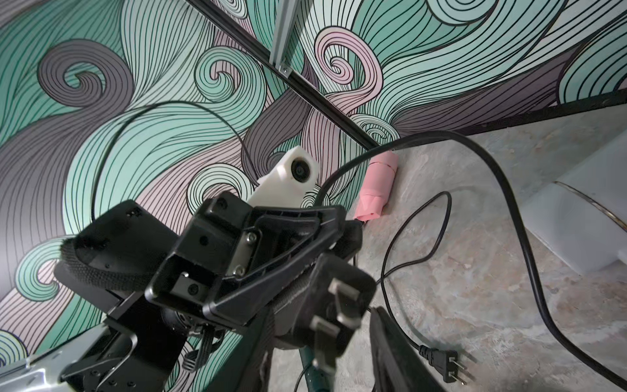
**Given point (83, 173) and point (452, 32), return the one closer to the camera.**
point (452, 32)

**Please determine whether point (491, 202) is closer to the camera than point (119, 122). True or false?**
True.

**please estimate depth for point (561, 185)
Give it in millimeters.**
182

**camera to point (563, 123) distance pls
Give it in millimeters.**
270

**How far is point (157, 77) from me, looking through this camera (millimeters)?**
536

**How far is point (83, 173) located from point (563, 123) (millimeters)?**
872

